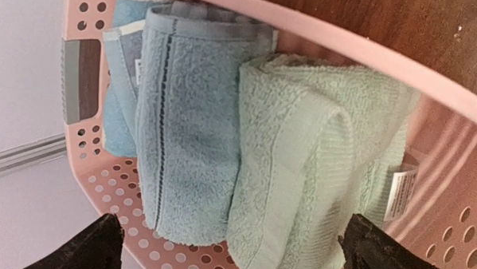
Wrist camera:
**Dragging the pink perforated plastic basket at column 439, row 223 to the right in the image: toward the centre or away from the centre?**
away from the centre

**Which side should I shove the towel at column 323, row 127 from, left or right, so it slides out of the frame across the closer side edge?**
left

